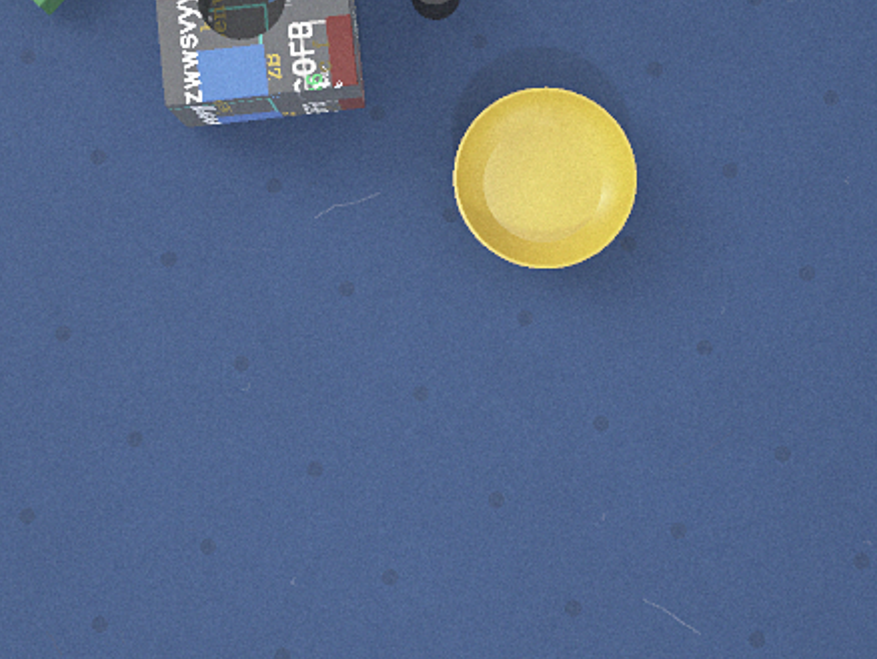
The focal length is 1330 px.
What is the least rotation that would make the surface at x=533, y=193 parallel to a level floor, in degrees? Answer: 0
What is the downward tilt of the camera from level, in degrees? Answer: 87
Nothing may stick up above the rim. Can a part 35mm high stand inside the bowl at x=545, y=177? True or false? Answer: False
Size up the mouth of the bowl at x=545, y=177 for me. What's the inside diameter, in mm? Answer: 80
